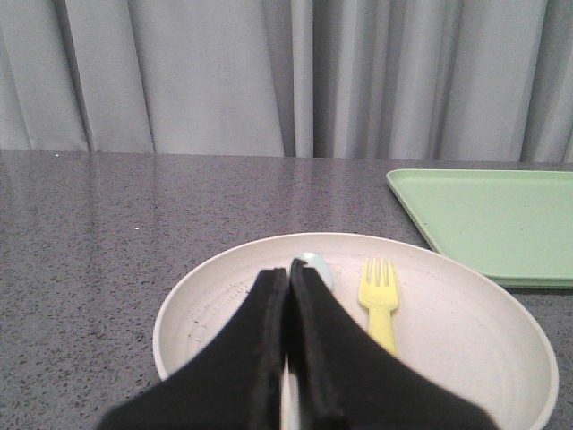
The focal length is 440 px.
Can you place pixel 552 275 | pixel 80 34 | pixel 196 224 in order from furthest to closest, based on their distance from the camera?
pixel 80 34
pixel 196 224
pixel 552 275

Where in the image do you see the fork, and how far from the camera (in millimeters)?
[380,299], 286 millimeters

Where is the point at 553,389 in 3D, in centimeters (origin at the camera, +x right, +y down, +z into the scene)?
(11.6, 8.5, 19.2)

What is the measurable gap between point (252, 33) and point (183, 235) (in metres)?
0.33

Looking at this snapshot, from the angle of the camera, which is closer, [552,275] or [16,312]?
[16,312]

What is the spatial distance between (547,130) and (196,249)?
1.794ft

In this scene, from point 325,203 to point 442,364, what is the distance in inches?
9.84

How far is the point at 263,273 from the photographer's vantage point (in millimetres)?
114

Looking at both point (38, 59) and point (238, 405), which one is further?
point (38, 59)

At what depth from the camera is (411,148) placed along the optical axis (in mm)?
658

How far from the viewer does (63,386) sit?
8.73 inches

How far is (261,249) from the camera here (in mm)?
318

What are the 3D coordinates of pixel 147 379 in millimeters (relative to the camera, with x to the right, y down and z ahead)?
(-72, 95, 228)

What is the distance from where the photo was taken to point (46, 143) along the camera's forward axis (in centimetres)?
65.6

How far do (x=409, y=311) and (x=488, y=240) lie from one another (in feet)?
0.47

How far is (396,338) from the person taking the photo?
0.859 ft

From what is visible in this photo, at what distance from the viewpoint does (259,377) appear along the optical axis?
0.07 meters

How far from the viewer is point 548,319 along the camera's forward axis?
286 millimetres
